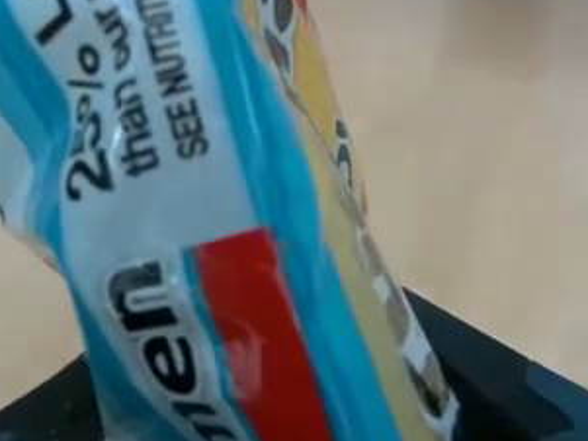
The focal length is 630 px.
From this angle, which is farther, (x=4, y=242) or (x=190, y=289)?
(x=4, y=242)

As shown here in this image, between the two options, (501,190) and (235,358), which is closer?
(235,358)

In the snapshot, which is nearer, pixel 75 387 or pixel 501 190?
pixel 75 387

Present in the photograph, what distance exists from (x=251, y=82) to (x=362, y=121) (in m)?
0.217

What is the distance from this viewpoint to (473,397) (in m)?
0.072

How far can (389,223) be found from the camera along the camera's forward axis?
26.2cm

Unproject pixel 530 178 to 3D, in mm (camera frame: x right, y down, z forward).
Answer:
(100, -18, 282)

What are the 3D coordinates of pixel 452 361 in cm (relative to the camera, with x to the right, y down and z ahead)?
(1.8, 1.7, 7.9)

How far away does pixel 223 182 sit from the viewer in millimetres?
52

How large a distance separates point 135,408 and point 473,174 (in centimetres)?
23.6

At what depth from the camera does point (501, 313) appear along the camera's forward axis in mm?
268

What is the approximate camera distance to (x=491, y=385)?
0.073 metres

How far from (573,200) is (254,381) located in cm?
26.2

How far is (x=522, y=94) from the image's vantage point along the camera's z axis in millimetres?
288

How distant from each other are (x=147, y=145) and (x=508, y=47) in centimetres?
27.1

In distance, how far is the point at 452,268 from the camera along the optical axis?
266 mm

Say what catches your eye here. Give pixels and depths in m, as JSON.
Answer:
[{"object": "packet", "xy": [262, 402], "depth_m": 0.055}]

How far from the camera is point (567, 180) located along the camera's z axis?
286 millimetres
